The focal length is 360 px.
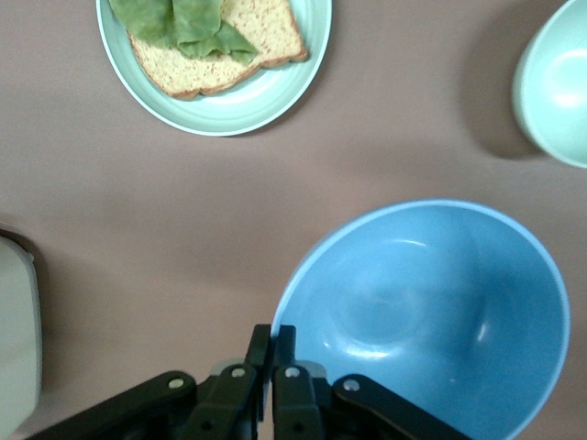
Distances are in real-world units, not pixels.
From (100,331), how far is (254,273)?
0.206 metres

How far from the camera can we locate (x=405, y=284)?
19.0 centimetres

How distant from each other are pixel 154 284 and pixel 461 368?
1.062ft

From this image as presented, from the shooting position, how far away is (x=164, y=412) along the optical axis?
0.103 meters

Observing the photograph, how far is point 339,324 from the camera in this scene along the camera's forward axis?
7.73 inches

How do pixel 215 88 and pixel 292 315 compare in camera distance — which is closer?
pixel 292 315

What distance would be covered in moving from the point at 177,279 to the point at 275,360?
289mm

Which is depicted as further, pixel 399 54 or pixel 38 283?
pixel 38 283

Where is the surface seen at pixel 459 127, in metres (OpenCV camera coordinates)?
(0.150, -0.088, 0.325)

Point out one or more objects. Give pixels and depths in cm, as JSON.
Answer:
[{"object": "blue bowl", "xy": [430, 302], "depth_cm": 19.1}, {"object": "paler mint bowl", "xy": [559, 82], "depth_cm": 30.1}, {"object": "green plate", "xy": [275, 93], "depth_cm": 31.9}]

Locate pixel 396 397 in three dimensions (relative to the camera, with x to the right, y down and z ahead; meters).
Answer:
(0.030, 0.051, 0.105)

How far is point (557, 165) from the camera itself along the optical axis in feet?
1.074

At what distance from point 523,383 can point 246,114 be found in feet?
0.929

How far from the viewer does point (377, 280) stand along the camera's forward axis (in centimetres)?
19.0

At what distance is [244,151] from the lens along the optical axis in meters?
0.347

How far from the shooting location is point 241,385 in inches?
4.34

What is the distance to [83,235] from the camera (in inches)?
15.21

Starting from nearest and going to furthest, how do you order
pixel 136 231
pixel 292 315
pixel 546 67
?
pixel 292 315 → pixel 546 67 → pixel 136 231
